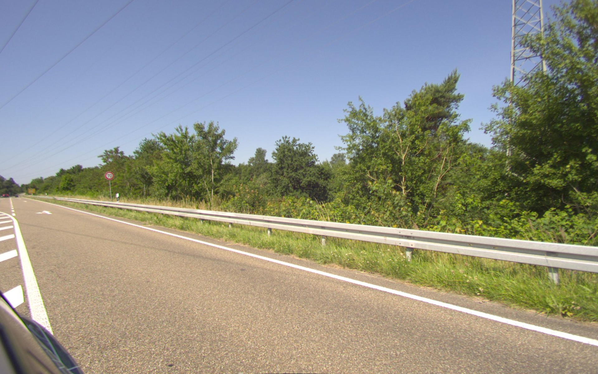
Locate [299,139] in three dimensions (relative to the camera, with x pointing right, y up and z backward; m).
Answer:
(0.62, 5.74, -39.27)

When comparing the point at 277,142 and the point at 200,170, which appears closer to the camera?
the point at 200,170

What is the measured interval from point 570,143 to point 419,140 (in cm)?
532

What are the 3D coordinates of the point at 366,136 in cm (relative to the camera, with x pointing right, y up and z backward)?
(291, 193, -1253)

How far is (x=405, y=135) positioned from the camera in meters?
13.4

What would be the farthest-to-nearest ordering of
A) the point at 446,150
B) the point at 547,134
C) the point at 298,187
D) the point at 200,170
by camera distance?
the point at 298,187 > the point at 200,170 > the point at 446,150 > the point at 547,134

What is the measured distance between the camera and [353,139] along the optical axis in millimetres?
13443

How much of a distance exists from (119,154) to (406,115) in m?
52.7

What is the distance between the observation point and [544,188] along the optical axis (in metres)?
9.22

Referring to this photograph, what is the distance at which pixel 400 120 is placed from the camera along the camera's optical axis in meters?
13.5

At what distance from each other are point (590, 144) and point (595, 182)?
1.16m

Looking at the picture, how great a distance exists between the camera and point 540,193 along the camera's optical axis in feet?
30.2

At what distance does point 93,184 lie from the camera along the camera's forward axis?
210ft

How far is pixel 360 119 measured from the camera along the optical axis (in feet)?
43.7

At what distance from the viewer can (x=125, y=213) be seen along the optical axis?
17.2 meters

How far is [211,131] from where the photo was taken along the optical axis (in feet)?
75.2

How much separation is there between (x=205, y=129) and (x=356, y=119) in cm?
1259

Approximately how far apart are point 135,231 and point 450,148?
12294 mm

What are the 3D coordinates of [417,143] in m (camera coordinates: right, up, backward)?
(5.12, 1.73, -12.95)

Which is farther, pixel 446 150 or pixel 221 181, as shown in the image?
pixel 221 181

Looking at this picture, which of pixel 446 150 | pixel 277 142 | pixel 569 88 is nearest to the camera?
pixel 569 88

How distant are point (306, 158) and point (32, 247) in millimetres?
30390
